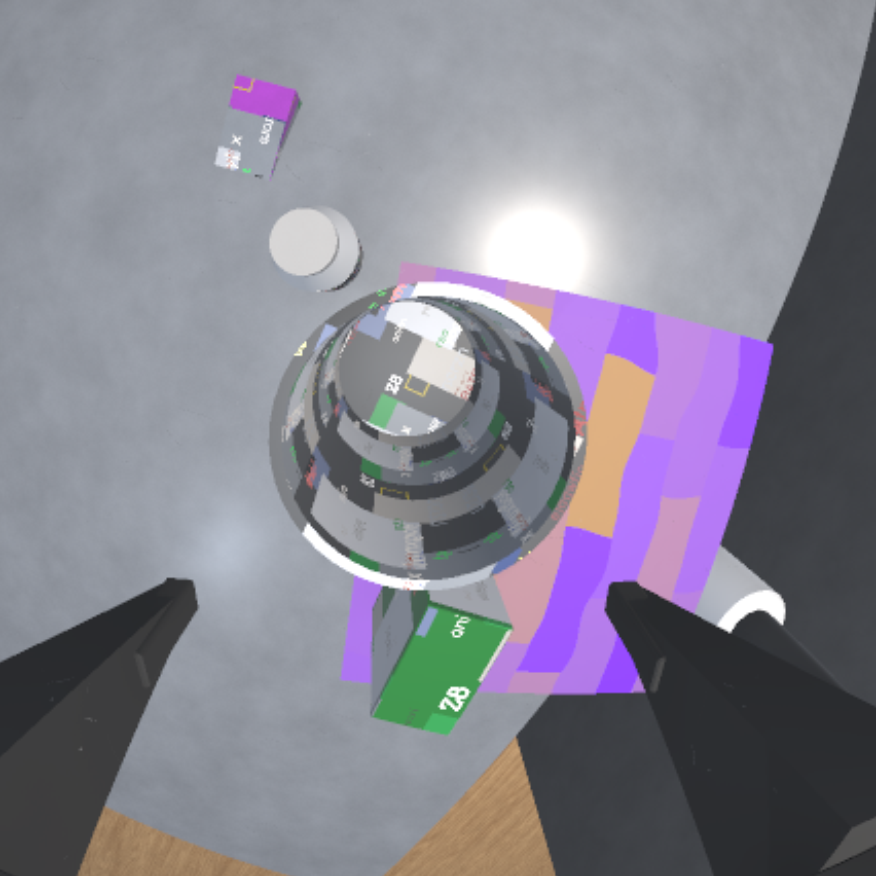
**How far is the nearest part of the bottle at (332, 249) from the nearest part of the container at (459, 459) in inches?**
Approx. 0.6 inches.

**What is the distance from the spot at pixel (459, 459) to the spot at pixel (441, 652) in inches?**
Approx. 4.3 inches.

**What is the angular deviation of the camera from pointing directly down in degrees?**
Approx. 16°.

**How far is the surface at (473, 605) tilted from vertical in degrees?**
Approx. 0°.

